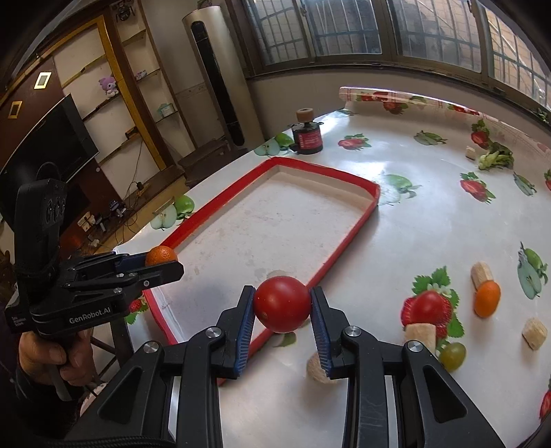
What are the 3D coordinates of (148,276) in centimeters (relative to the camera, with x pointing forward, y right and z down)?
(14.8, -10.9, 3.3)

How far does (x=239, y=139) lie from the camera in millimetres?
1846

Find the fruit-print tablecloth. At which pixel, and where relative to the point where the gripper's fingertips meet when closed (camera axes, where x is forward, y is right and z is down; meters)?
(413, 220), offset (0.105, 0.168, -0.058)

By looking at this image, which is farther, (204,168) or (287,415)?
(204,168)

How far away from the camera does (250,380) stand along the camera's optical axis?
0.16 m

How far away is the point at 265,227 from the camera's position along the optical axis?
28.5 cm

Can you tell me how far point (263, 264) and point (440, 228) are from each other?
229mm

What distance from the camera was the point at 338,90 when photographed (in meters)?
1.21

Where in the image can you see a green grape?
(452, 356)

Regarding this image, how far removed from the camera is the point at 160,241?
325mm

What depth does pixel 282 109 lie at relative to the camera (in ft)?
5.64

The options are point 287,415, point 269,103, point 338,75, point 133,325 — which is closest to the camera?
point 287,415

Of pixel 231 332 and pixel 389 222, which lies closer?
pixel 231 332

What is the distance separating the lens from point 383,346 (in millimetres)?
69

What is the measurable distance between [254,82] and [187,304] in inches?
85.35

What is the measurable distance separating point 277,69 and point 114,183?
6.160ft

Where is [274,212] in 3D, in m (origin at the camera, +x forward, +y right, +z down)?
(0.302, -0.009, -0.036)

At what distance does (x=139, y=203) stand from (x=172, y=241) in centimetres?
161.1

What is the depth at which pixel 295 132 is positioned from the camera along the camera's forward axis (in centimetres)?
38.2
